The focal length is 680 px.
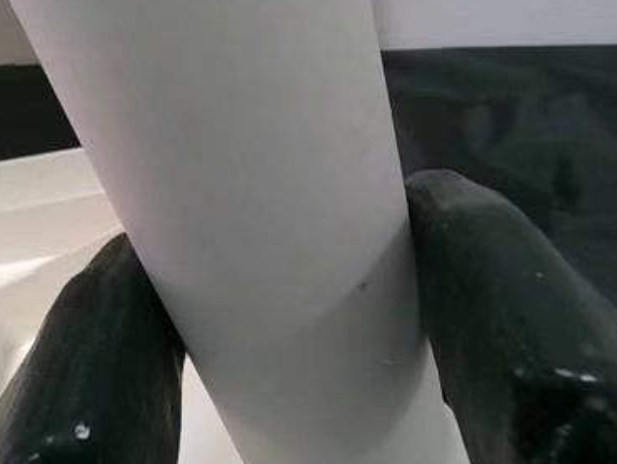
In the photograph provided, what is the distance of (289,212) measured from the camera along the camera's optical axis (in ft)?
0.226

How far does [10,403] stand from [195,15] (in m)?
0.041

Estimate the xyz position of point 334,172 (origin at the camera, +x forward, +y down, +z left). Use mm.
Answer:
(70, -6, -3)

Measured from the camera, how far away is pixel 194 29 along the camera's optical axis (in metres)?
0.059

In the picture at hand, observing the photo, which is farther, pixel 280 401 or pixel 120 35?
pixel 280 401

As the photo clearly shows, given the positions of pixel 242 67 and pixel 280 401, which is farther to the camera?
pixel 280 401

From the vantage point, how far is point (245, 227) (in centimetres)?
6.9

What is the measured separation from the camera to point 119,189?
0.231ft

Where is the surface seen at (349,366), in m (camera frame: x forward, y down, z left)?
(0.083, 0.016, -0.005)

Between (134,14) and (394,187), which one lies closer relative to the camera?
(134,14)

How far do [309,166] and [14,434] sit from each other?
0.038 metres

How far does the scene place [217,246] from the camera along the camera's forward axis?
0.229 feet

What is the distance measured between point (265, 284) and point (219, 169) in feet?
0.047

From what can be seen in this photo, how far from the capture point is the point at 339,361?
0.081 metres

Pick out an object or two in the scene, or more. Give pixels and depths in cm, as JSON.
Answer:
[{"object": "near-corner leg", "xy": [230, 127], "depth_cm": 6.4}]

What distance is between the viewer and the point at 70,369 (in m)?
0.064

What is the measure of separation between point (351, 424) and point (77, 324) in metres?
0.038

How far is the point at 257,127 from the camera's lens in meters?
0.064
